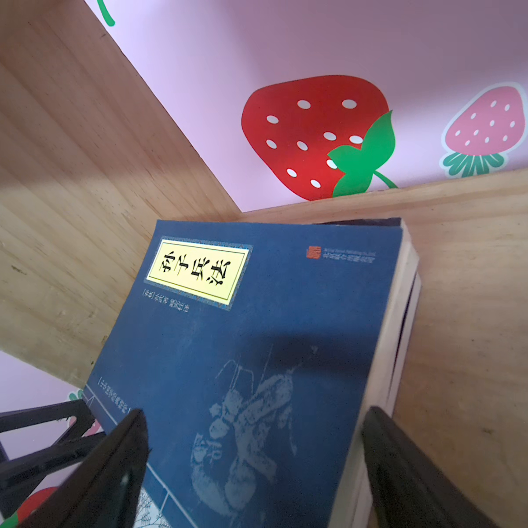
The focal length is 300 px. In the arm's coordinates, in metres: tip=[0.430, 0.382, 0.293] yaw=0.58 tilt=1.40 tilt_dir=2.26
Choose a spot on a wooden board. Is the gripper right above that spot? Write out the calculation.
Wooden board: at (12, 180)
Spot straight below the gripper: (285, 452)
Offset right in the picture ≈ -0.107 m
Offset up in the picture ≈ 0.123 m
Picture right, in the arm's axes = (cos(yaw), sin(yaw)) = (cos(0.58), sin(0.58)) = (0.836, 0.548)
Picture up, in the arm's axes = (-sin(yaw), cos(yaw)) = (-0.548, 0.836)
Move = offset right × picture right + offset up × picture up = -0.107 × (0.836, 0.548) + 0.123 × (-0.548, 0.836) = (-0.157, 0.044) m
Target = tip + move = (0.430, 0.382) + (-0.157, 0.044) = (0.273, 0.426) m
Length of the move = √((-0.157)² + 0.044²) = 0.163 m
Lined up (within 0.02 m)? 0.163 ≥ 0.02, so no
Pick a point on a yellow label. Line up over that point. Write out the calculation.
Yellow label: at (196, 268)
Spot straight below the gripper: (285, 452)
Offset right in the picture ≈ -0.042 m
Offset up in the picture ≈ 0.099 m
Picture right, in the arm's axes = (cos(yaw), sin(yaw)) = (cos(0.58), sin(0.58)) = (0.836, 0.548)
Picture up, in the arm's axes = (-sin(yaw), cos(yaw)) = (-0.548, 0.836)
Move = offset right × picture right + offset up × picture up = -0.042 × (0.836, 0.548) + 0.099 × (-0.548, 0.836) = (-0.089, 0.060) m
Target = tip + move = (0.430, 0.382) + (-0.089, 0.060) = (0.341, 0.442) m
Length of the move = √((-0.089)² + 0.060²) = 0.107 m
Lined up already (within 0.02 m)? 0.107 ≥ 0.02, so no
